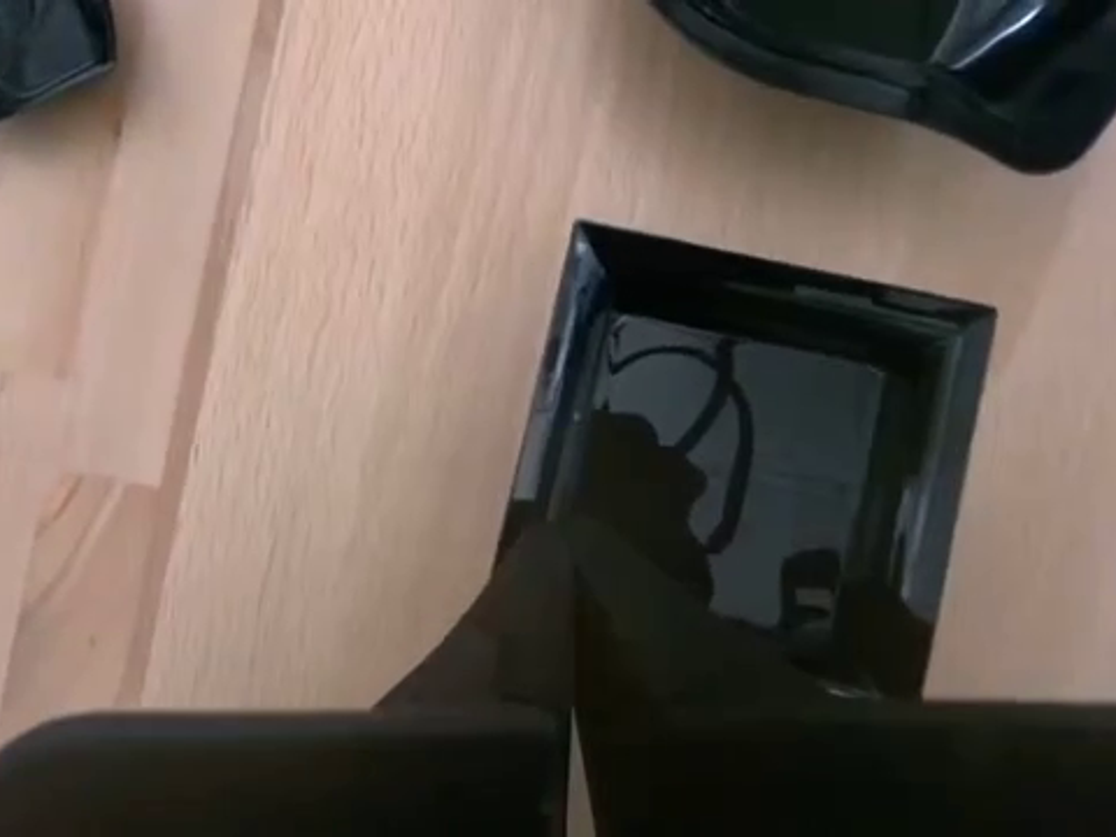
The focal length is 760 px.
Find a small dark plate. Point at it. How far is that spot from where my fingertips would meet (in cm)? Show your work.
Where the fingertips would meet: at (567, 554), depth: about 10.9 cm
Small dark plate: at (782, 333), depth: about 12.4 cm
Forward = object depth - fingertip depth = 12.4 - 10.9 = 1.5 cm
Right of the fingertips: about 3.7 cm
Down from the fingertips: about -3.4 cm
Distance = sqrt(forward^2 + right^2 + down^2) = sqrt(1.5^2 + 3.7^2 + (-3.4)^2) = 5.2 cm
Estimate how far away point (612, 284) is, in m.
0.12
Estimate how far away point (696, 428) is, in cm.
12.6
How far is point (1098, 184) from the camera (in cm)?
12.2
